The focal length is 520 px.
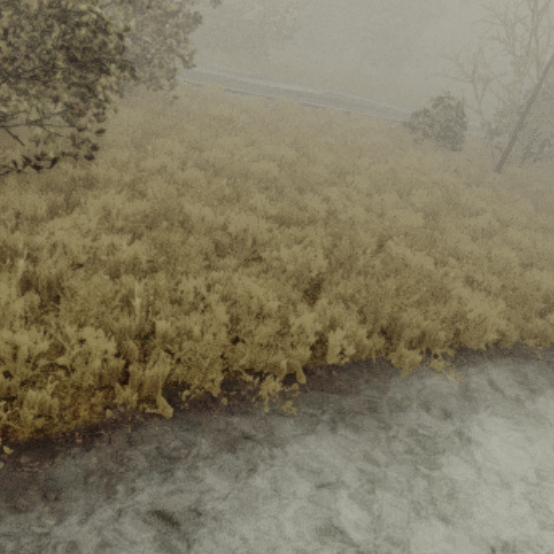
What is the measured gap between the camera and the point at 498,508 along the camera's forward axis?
4.89m

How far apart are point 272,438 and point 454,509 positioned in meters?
1.69

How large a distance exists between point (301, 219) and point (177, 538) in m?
6.35

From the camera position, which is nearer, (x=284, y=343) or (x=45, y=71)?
(x=284, y=343)

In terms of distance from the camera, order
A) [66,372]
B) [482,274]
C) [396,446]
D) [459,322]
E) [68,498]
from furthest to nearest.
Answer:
[482,274]
[459,322]
[396,446]
[66,372]
[68,498]

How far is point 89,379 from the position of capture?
4697 mm

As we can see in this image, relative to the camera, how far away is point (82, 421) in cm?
430

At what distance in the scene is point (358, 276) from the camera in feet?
24.5

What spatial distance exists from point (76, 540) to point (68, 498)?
0.30m

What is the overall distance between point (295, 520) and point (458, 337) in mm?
3857

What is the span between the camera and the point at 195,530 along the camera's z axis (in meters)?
3.87

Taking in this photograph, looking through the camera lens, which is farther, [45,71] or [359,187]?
[359,187]

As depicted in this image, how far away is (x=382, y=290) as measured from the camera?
6.47m

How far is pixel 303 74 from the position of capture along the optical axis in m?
32.3

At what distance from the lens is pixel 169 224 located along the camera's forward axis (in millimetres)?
7662

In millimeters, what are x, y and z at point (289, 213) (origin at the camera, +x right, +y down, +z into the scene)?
(201, -1097, 8528)

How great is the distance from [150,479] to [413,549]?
2.12 metres

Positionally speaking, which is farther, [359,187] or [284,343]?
[359,187]

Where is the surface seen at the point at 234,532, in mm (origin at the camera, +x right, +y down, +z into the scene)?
(-312, 1833, 3960)

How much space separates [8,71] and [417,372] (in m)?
6.71

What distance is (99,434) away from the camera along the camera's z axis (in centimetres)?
425

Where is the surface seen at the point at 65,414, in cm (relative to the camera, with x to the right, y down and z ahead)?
(-172, 109, 431)

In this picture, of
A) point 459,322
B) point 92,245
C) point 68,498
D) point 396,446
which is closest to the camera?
point 68,498
